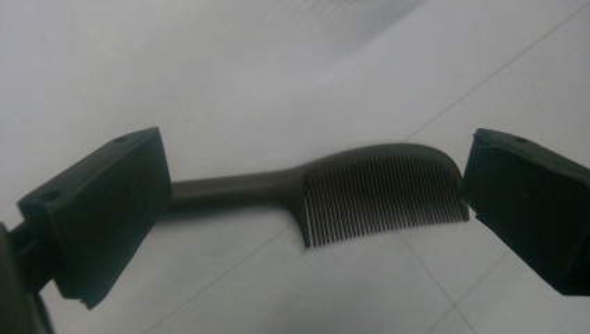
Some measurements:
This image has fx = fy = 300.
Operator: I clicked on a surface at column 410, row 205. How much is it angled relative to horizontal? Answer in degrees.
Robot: 12
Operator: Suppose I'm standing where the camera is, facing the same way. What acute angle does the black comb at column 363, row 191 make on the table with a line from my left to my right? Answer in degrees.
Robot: 9
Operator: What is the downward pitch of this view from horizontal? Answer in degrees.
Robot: 75
